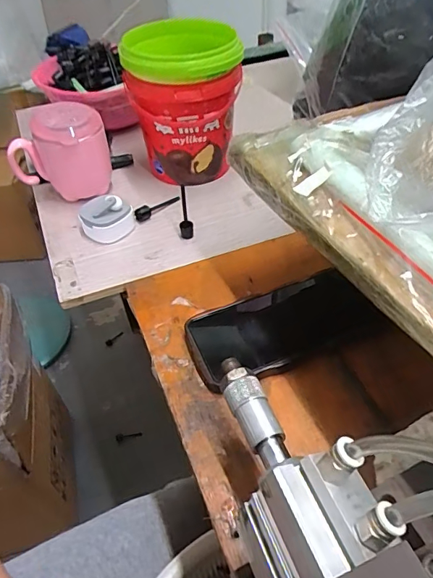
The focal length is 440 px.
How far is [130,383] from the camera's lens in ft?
4.018

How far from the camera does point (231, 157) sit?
1.208 feet

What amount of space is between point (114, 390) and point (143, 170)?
76.4 centimetres

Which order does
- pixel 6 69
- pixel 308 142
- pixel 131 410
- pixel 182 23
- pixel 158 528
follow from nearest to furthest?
1. pixel 308 142
2. pixel 158 528
3. pixel 182 23
4. pixel 131 410
5. pixel 6 69

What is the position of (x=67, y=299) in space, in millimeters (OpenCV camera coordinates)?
(-149, 10, 445)

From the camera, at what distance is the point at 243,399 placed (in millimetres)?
265

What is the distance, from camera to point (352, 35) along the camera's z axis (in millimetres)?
398

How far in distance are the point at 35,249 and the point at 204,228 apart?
1.218 meters

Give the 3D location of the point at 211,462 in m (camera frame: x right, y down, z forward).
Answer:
(-0.004, 0.123, 0.312)

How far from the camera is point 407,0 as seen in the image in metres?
0.378

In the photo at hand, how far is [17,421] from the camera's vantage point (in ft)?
2.155

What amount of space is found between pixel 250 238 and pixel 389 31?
0.737ft

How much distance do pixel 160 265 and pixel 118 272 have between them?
0.044 meters

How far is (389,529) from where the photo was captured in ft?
0.595

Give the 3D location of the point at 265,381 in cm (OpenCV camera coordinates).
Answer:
(3.9, 7.3, 35.0)

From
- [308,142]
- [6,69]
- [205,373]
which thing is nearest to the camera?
[308,142]

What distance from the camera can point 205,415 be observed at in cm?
33.7

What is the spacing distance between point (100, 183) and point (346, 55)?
300mm

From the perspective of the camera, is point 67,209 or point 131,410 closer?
point 67,209

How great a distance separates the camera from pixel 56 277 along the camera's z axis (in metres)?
0.457

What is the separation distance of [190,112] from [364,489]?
0.418m

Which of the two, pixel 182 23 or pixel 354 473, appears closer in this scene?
pixel 354 473

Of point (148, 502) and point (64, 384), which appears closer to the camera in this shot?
point (148, 502)
